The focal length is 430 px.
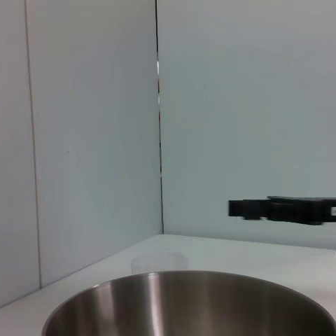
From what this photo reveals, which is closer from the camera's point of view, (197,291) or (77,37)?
(197,291)

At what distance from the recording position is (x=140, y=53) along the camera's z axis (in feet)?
3.098

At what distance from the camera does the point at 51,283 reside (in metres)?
0.684

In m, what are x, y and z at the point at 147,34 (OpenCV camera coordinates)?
(-0.046, -0.305, 0.977)

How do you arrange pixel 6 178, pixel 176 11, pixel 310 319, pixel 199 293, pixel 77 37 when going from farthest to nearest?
pixel 176 11, pixel 77 37, pixel 6 178, pixel 199 293, pixel 310 319

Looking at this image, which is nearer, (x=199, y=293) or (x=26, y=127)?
(x=199, y=293)

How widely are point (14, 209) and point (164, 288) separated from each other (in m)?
0.293

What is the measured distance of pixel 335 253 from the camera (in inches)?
31.99

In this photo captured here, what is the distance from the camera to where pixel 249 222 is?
93.9 cm

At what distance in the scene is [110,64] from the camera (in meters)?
0.841

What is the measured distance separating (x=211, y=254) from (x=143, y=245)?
156 mm

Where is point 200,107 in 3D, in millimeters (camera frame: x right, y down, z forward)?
(74, -138, 976)

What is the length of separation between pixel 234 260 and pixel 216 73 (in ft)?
1.362

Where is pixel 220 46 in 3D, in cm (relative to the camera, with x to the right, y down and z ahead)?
(11.5, -26.6, 94.1)

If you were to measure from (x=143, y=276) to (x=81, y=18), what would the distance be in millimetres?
514

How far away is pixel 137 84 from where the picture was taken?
3.057 ft

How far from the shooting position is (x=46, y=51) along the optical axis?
2.220 feet

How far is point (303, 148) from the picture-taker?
0.877 meters

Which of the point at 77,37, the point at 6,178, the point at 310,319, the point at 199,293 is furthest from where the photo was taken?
the point at 77,37

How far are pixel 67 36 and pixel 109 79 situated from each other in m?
0.137

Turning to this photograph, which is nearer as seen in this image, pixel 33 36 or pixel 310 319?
pixel 310 319

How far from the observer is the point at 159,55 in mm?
1016

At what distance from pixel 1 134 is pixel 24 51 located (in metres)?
0.135
